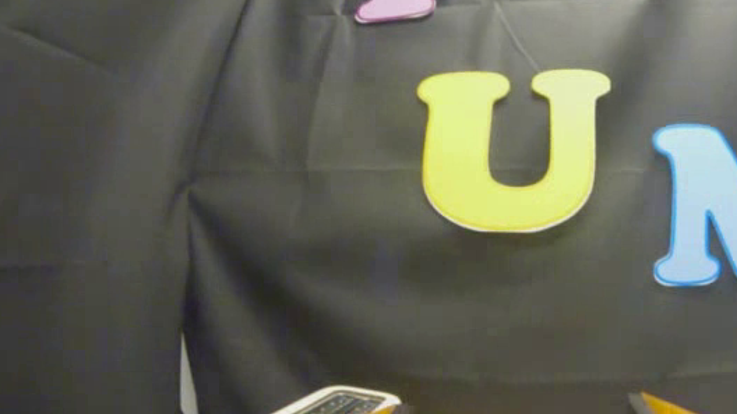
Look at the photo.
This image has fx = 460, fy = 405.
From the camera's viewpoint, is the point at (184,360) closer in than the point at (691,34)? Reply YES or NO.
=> NO
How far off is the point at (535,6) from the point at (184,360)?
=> 47 inches
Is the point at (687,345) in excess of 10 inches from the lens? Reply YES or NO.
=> YES
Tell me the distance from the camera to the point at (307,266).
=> 35 inches
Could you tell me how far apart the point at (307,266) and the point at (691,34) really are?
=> 38 inches
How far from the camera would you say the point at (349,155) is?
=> 35 inches
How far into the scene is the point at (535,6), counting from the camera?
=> 33 inches
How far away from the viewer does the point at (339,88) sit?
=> 37 inches
